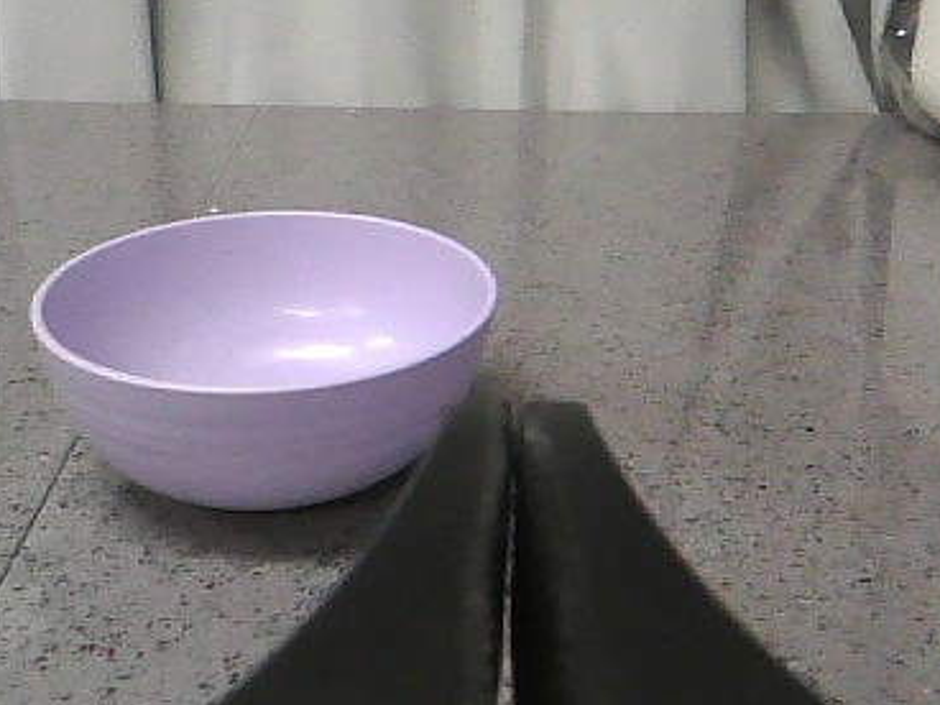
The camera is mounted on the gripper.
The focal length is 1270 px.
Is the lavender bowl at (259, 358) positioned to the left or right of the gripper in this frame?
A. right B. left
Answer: B
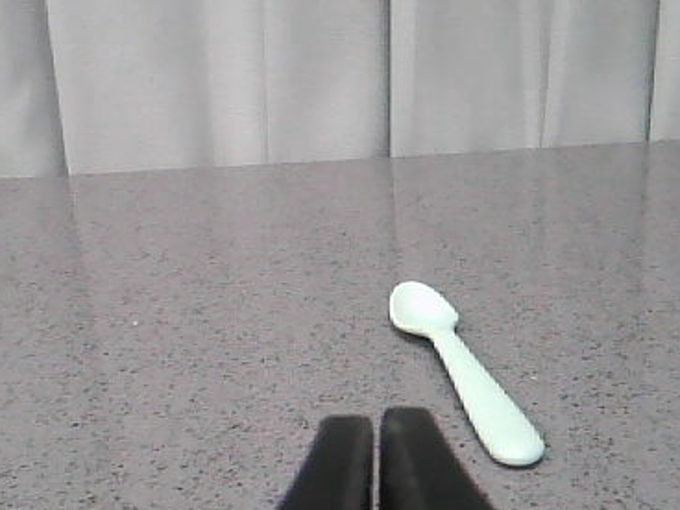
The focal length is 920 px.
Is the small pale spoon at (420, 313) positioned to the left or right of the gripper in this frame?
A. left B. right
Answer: B
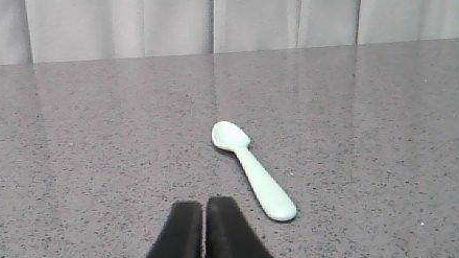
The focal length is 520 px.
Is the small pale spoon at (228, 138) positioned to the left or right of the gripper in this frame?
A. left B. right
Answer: B
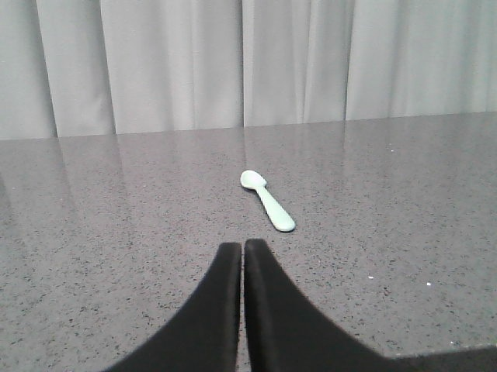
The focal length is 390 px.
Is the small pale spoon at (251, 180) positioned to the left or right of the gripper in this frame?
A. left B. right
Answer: B
